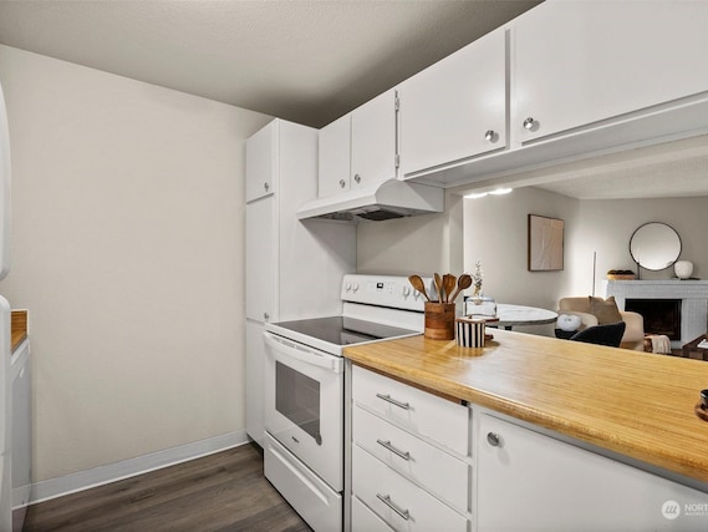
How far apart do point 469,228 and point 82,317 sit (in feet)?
7.30

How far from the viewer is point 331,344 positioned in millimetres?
1651

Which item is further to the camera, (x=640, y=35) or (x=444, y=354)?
(x=444, y=354)

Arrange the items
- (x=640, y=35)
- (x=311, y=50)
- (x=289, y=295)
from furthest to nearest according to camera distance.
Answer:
1. (x=289, y=295)
2. (x=311, y=50)
3. (x=640, y=35)

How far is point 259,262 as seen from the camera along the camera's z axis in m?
2.44

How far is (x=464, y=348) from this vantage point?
61.3 inches

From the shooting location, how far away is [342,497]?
1.59m

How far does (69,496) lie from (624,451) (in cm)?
262

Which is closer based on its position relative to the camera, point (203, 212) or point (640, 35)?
point (640, 35)

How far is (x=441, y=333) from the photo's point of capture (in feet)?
5.63

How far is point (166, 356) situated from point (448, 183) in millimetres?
2004

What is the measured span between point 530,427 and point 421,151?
1222 millimetres

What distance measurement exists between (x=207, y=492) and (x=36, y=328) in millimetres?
1279

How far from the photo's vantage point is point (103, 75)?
2197mm

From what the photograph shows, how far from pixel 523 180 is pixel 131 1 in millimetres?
1879

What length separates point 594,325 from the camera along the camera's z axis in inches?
61.8

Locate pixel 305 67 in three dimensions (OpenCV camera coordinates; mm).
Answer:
(-275, -1122, 2146)

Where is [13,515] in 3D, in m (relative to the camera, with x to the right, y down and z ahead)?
(-1.28, 0.94, 1.43)

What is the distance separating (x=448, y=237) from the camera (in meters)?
2.01

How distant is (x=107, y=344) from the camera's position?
2.21m

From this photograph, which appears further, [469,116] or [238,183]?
[238,183]

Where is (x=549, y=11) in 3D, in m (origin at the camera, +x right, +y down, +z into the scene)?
(0.64, -0.84, 1.24)

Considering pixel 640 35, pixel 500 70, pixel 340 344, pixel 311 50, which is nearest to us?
pixel 640 35
